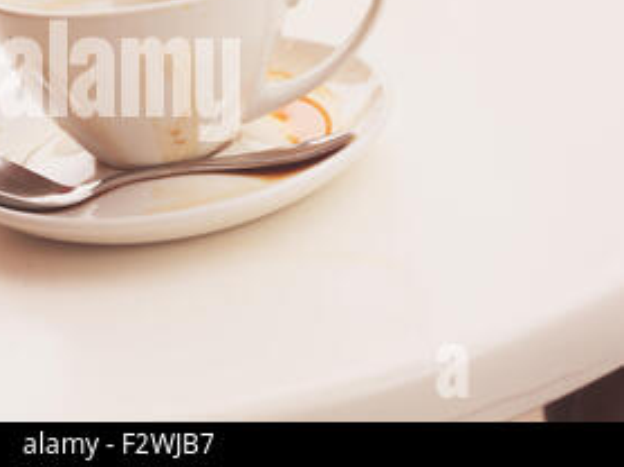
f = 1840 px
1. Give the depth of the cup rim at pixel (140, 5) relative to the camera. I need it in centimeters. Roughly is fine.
61 centimeters
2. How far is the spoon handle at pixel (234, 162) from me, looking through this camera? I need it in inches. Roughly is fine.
23 inches
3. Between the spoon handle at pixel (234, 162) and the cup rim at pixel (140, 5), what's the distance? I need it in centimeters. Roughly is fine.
7 centimeters
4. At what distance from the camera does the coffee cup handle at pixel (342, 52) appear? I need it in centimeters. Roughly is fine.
61 centimeters
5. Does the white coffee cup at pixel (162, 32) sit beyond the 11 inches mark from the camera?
yes
